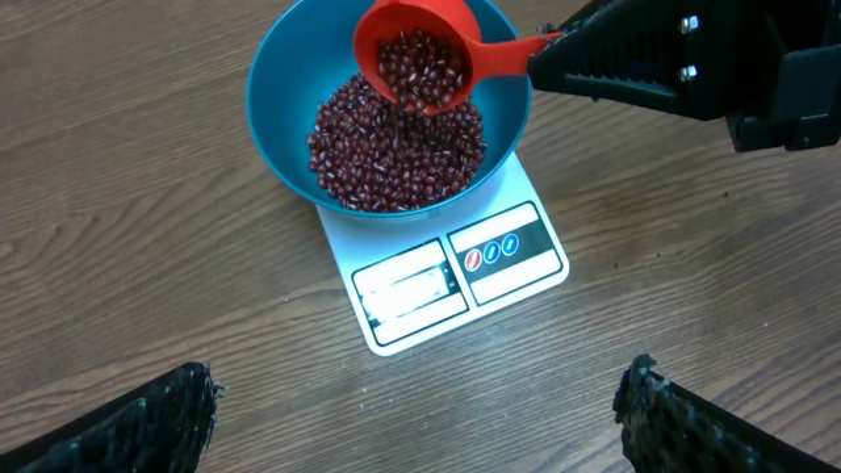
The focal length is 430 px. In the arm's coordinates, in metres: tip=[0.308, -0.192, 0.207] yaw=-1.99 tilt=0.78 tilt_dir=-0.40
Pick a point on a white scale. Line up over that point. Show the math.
White scale: pixel (436, 268)
Going straight down, the gripper lands at: (427, 382)
Offset right in the picture ≈ 0.007 m
Offset up in the picture ≈ 0.076 m
Picture right, in the arm's axes = (cos(yaw), sin(yaw)) = (cos(-1.99), sin(-1.99)) = (-0.407, -0.913)
Picture up, in the arm's axes = (-sin(yaw), cos(yaw)) = (0.913, -0.407)
Move = offset right × picture right + offset up × picture up = 0.007 × (-0.407, -0.913) + 0.076 × (0.913, -0.407) = (0.067, -0.037) m
New position = tip + move = (0.308, -0.192) + (0.067, -0.037) = (0.375, -0.229) m
Length of the move = √(0.067² + (-0.037)²) = 0.077 m
Lined up already (within 0.02 m)? 0.077 ≥ 0.02, so no
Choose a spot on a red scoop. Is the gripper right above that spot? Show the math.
Red scoop: pixel (442, 21)
Going straight down, the gripper lands at: (427, 382)
Offset right in the picture ≈ 0.008 m
Offset up in the picture ≈ 0.154 m
Picture right, in the arm's axes = (cos(yaw), sin(yaw)) = (cos(-1.99), sin(-1.99)) = (-0.407, -0.913)
Picture up, in the arm's axes = (-sin(yaw), cos(yaw)) = (0.913, -0.407)
Move = offset right × picture right + offset up × picture up = 0.008 × (-0.407, -0.913) + 0.154 × (0.913, -0.407) = (0.137, -0.070) m
New position = tip + move = (0.308, -0.192) + (0.137, -0.070) = (0.445, -0.262) m
Length of the move = √(0.137² + (-0.070)²) = 0.154 m
Lined up (within 0.02 m)? 0.154 ≥ 0.02, so no
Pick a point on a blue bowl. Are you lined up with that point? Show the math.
Blue bowl: pixel (305, 61)
Going straight down, the gripper lands at: (427, 382)
Offset right in the picture ≈ -0.083 m
Offset up in the picture ≈ 0.208 m
Picture right, in the arm's axes = (cos(yaw), sin(yaw)) = (cos(-1.99), sin(-1.99)) = (-0.407, -0.913)
Picture up, in the arm's axes = (-sin(yaw), cos(yaw)) = (0.913, -0.407)
Move = offset right × picture right + offset up × picture up = -0.083 × (-0.407, -0.913) + 0.208 × (0.913, -0.407) = (0.224, -0.009) m
New position = tip + move = (0.308, -0.192) + (0.224, -0.009) = (0.532, -0.201) m
Length of the move = √(0.224² + (-0.009)²) = 0.224 m
Lined up (within 0.02 m)? 0.224 ≥ 0.02, so no
